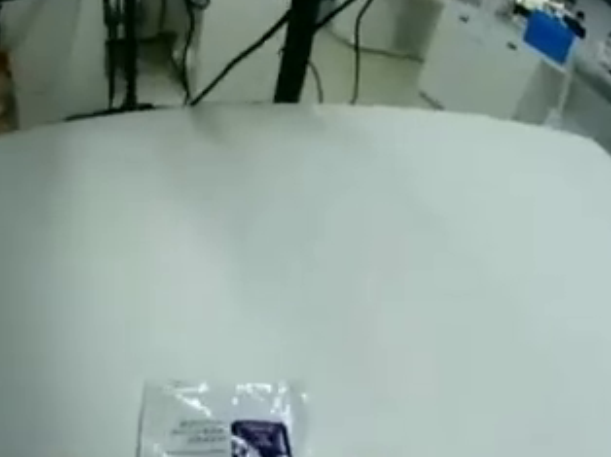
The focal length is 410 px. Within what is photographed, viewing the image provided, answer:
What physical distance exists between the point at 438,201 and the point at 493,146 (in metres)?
0.187

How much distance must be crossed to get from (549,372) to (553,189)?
0.881 feet

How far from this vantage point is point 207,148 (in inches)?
10.73

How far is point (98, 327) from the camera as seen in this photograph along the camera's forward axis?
6.02 inches

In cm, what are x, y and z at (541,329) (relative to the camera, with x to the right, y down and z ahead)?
(15.4, 5.5, 22.6)

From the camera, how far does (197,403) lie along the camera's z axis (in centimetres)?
14.1

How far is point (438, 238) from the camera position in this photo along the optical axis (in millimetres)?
261

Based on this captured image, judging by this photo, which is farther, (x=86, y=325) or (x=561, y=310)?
(x=561, y=310)

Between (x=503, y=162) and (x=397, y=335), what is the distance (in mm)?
294

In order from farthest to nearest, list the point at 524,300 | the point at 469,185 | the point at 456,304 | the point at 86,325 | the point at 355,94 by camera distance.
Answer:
the point at 355,94
the point at 469,185
the point at 524,300
the point at 456,304
the point at 86,325

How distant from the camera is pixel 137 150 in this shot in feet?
0.832

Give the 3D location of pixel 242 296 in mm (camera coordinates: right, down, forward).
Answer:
(-29, 31, 185)

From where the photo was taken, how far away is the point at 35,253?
17.2 centimetres

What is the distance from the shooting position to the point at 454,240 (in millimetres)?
265

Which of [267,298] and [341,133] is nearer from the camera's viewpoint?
[267,298]

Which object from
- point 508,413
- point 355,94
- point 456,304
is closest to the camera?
point 508,413

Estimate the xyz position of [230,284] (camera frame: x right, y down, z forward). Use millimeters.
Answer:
(-35, 26, 189)

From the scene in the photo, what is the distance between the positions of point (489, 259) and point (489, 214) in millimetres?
58

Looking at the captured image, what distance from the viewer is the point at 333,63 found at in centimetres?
275.3

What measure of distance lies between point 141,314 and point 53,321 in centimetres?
3.9

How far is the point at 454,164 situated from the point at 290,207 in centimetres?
18.7

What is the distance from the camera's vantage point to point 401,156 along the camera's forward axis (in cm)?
33.4

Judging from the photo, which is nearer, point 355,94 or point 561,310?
point 561,310
